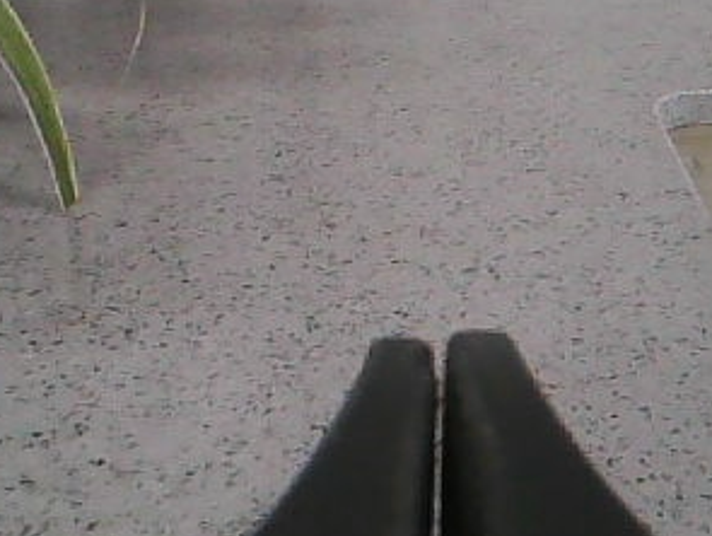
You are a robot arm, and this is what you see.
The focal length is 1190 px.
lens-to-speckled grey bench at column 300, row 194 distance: 426mm
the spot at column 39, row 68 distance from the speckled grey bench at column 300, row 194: 98mm
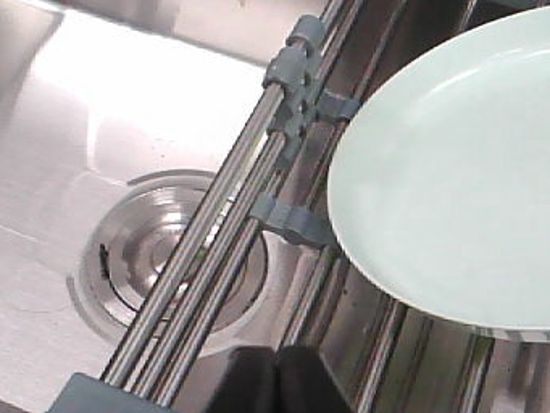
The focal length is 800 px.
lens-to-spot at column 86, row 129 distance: 555mm
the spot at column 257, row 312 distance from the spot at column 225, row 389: 378mm
